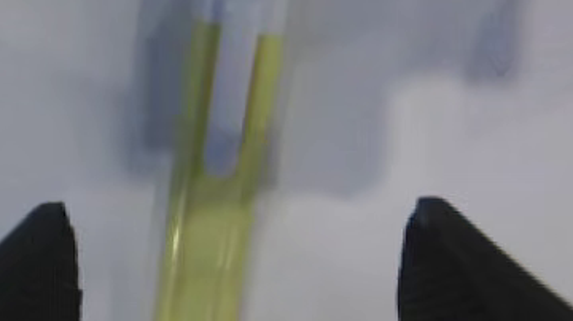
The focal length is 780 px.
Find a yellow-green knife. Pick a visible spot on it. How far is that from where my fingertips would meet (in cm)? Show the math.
Where the fingertips would meet: at (234, 222), depth ≈ 12.1 cm
Yellow-green knife: at (241, 8), depth ≈ 12.2 cm
Ahead = object depth − fingertip depth = 12.2 − 12.1 = 0.1 cm
Right of the fingertips ≈ 0.1 cm
Down from the fingertips ≈ -3.3 cm
Distance = √(ahead² + right² + down²) = √(0.1² + 0.1² + (-3.3)²) = 3.3 cm
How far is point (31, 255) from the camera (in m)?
0.10
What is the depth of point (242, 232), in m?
0.14
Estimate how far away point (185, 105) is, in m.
0.13
